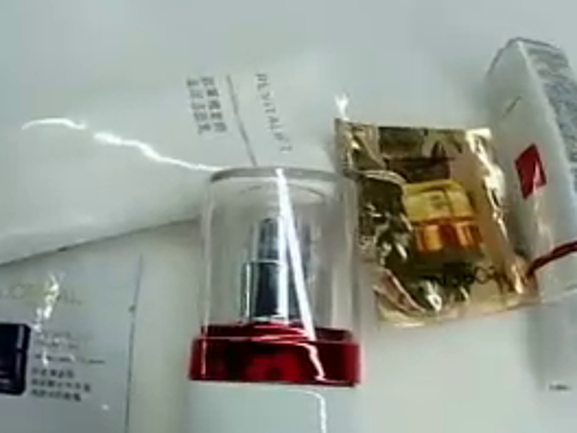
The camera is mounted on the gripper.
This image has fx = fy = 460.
farther of the white tube @ (86, 180) and the spot at (217, 370): The white tube @ (86, 180)
the spot at (5, 287) distance to camera: 129 mm
the spot at (134, 357) depth: 124 mm
front-most of the spot at (193, 416), the spot at (416, 202): The spot at (193, 416)
the spot at (466, 237) depth from viewpoint: 141 mm
the spot at (514, 311) depth estimate: 135 mm
